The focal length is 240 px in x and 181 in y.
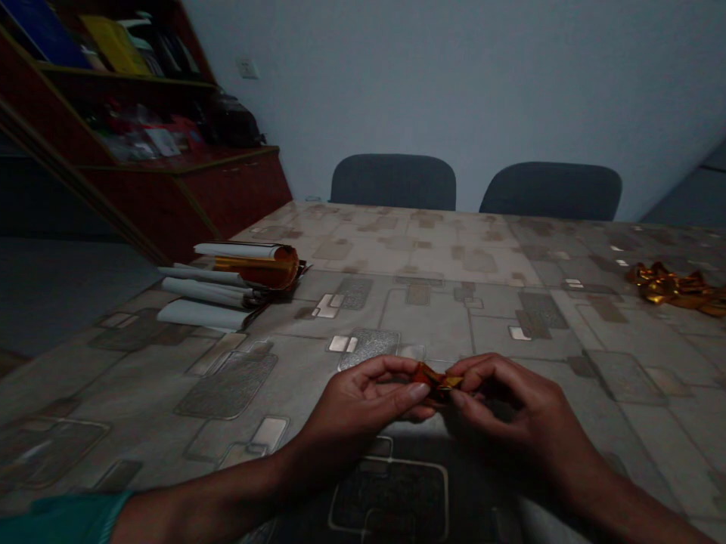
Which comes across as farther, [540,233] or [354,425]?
[540,233]

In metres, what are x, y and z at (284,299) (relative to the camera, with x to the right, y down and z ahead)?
(-0.117, 0.056, 0.397)

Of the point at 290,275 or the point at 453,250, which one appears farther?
the point at 453,250

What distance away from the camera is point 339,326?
34.1cm

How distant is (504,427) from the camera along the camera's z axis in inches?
6.05

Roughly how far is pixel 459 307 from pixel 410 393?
7.96 inches

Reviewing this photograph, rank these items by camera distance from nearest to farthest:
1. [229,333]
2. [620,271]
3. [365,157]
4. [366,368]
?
[366,368] → [229,333] → [620,271] → [365,157]

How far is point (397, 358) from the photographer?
0.724 feet

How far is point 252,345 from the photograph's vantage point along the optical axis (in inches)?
12.96

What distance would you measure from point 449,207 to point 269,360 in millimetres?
699

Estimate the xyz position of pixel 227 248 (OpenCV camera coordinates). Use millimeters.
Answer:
(-205, -50, 416)

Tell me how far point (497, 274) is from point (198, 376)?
466mm

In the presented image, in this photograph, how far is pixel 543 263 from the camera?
42.8 centimetres

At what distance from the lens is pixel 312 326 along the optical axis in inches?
13.65

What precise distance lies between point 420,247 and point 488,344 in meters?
0.296

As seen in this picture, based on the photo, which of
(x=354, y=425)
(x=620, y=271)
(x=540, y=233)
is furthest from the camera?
(x=540, y=233)

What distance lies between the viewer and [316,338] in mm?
331

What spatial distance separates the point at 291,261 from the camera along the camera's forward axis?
0.420 m

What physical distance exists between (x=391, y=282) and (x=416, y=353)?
166 millimetres

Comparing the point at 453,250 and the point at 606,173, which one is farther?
the point at 606,173

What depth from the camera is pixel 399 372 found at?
223mm

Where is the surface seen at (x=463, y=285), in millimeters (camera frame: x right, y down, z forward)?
(176, 32, 392)

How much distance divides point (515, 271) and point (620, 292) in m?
0.180
